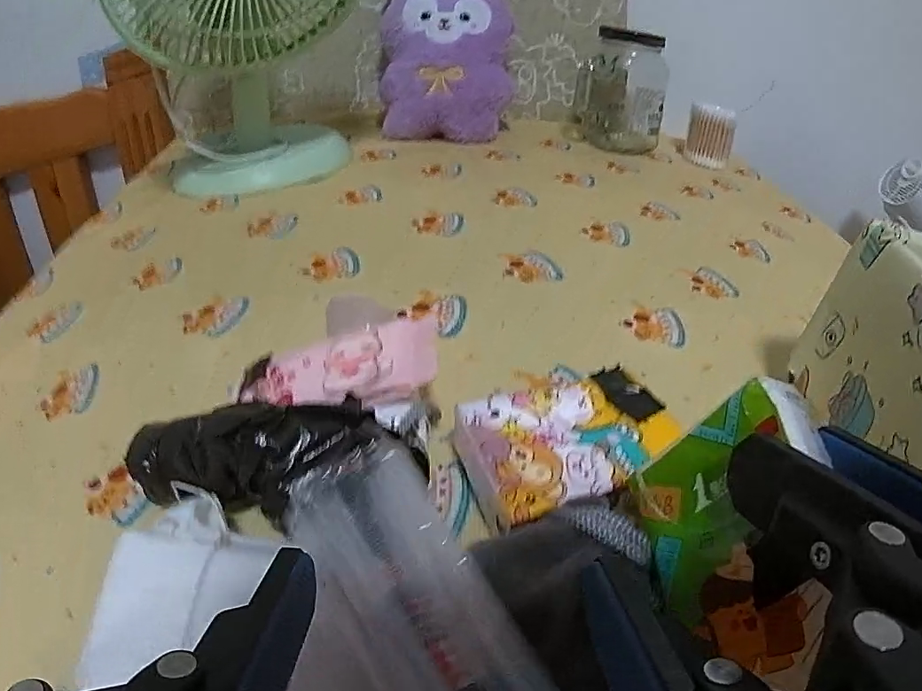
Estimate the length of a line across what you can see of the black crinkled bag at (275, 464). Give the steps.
Real span: about 3.7 cm
Edges: (274, 404), (278, 527)
Apparent span = sqrt((278 - 274)^2 + (527 - 404)^2) = 123 px
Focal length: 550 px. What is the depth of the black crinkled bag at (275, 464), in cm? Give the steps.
Distance from the camera = focal length * real span / apparent span = 550 * 3.7 / 123 = 16.5 cm
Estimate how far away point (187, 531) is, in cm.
14.3
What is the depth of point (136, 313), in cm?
27.3
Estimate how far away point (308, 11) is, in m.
0.312
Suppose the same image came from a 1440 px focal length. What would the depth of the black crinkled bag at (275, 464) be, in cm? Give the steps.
Distance from the camera = focal length * real span / apparent span = 1440 * 3.7 / 123 = 43.3 cm
